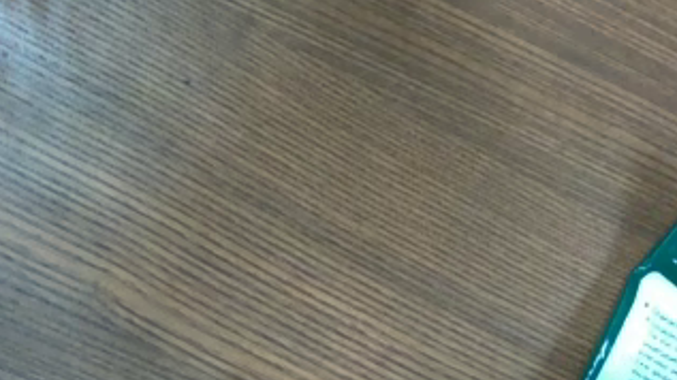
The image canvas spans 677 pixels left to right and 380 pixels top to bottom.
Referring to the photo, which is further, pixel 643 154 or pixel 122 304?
pixel 643 154

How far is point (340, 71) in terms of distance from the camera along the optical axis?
224 mm

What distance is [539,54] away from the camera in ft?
0.77

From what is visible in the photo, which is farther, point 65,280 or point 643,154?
point 643,154

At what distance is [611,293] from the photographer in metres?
0.23

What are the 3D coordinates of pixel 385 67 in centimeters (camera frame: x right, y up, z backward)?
(1.5, 4.0, -22.7)

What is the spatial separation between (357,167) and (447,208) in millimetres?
32

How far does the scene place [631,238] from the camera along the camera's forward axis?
233mm

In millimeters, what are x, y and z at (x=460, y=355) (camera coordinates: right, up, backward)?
(39, -53, -222)

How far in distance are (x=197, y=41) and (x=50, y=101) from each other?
4.8 cm

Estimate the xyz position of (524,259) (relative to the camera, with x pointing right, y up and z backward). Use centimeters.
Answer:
(6.1, -2.3, -22.8)

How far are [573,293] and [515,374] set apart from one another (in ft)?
0.11

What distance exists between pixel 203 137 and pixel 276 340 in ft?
0.22

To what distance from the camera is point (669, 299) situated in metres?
0.22

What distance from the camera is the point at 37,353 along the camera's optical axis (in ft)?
0.68

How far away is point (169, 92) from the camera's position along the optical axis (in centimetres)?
21.7

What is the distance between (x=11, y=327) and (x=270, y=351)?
3.00 inches

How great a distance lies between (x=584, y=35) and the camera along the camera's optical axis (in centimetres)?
23.7

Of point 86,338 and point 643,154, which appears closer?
point 86,338

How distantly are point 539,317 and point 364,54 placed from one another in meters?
0.10

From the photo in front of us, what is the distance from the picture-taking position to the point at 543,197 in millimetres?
230
